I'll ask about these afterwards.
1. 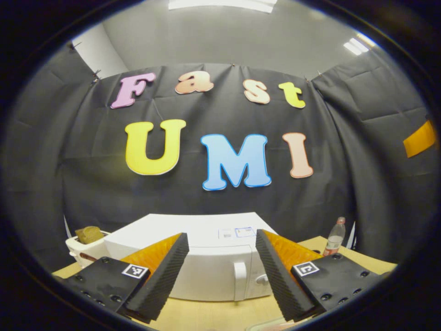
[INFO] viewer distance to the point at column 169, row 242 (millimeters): 119
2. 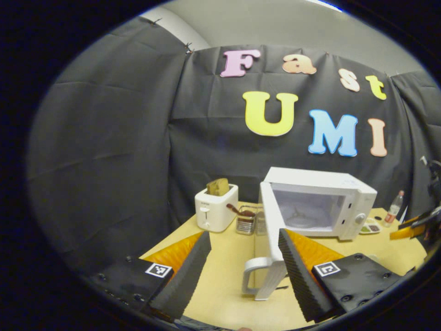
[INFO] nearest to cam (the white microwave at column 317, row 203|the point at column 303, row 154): white microwave at column 317, row 203
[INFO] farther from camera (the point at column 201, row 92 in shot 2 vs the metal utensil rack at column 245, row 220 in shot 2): point at column 201, row 92 in shot 2
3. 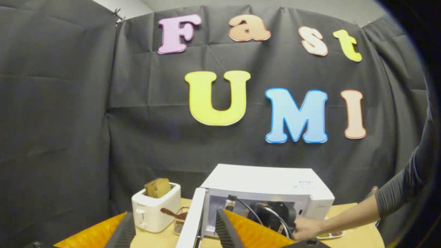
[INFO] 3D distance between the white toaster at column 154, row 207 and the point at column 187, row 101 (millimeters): 642
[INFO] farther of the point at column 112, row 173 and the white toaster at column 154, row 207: point at column 112, row 173
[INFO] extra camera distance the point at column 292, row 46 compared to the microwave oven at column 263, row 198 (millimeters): 453
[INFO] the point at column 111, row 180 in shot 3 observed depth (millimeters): 914
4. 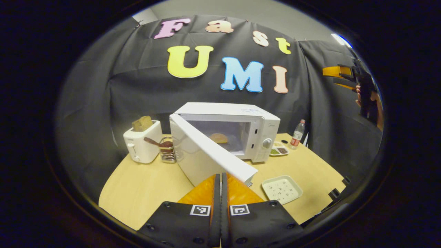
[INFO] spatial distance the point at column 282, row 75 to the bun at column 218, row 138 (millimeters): 906
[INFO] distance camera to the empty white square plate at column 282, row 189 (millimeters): 331
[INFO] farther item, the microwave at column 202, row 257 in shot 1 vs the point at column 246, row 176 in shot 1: point at column 246, row 176 in shot 1
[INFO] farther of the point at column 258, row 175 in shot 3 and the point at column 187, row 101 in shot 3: point at column 187, row 101 in shot 3
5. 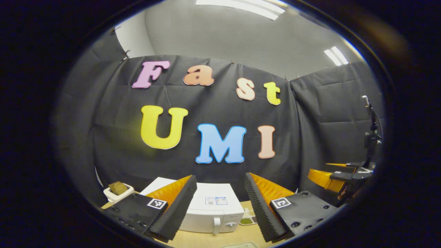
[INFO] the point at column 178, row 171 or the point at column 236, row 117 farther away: point at column 236, row 117
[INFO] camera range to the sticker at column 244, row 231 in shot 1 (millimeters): 353
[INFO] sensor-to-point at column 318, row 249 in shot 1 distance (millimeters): 477
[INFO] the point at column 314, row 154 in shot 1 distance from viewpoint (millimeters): 821
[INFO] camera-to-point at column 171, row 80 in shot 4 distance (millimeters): 662
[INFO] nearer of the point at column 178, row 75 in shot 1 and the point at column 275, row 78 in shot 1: point at column 178, row 75 in shot 1
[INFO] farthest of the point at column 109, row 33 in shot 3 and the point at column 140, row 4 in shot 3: point at column 140, row 4 in shot 3
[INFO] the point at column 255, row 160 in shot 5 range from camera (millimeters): 835
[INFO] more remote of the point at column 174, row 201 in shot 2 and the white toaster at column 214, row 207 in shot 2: point at column 174, row 201 in shot 2
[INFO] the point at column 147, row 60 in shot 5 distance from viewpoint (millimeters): 715
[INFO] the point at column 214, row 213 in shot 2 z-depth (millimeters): 541
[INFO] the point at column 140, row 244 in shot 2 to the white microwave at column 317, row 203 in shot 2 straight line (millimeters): 1091
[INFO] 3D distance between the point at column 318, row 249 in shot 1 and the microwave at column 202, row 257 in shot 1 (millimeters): 615
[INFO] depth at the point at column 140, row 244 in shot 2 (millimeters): 726
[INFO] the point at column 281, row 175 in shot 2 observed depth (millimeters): 582
